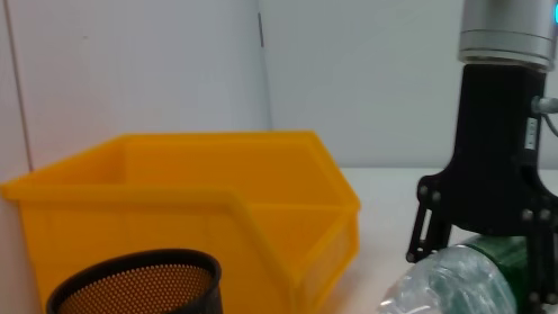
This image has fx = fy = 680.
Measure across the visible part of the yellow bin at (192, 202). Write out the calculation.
Actual size ≈ 23.4 cm
Opposite edges: (21, 227), (357, 227)
Apparent size = 357 - 21 = 336 px
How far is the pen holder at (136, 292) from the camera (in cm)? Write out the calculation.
Actual size ≈ 8.1 cm
Opposite edges: (57, 286), (219, 286)
Apparent size = 219 - 57 = 162 px
Distance from the camera = focal length · actual size / apparent size = 680 · 8.1 / 162 = 34.0 cm
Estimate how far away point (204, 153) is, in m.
0.555
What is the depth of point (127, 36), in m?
0.605
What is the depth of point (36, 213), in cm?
46.5
